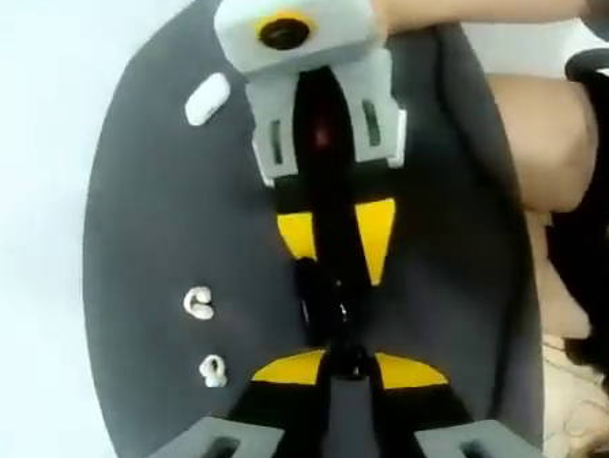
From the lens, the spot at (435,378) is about 0.08 m away.
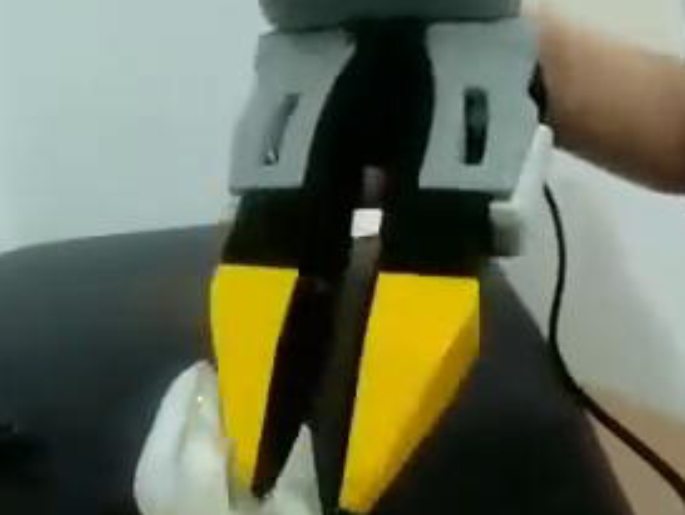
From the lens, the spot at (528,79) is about 0.13 m away.
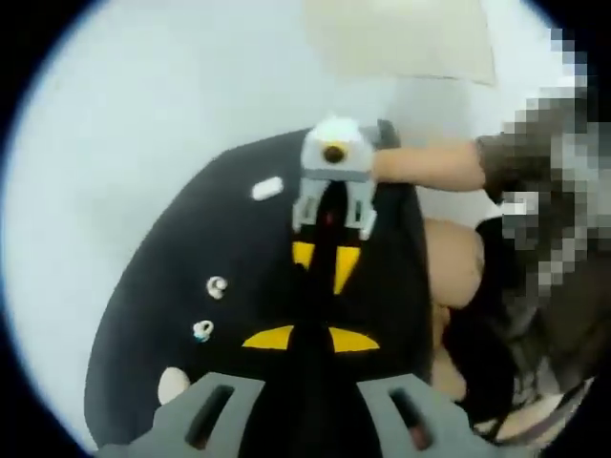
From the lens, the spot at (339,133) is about 0.18 m away.
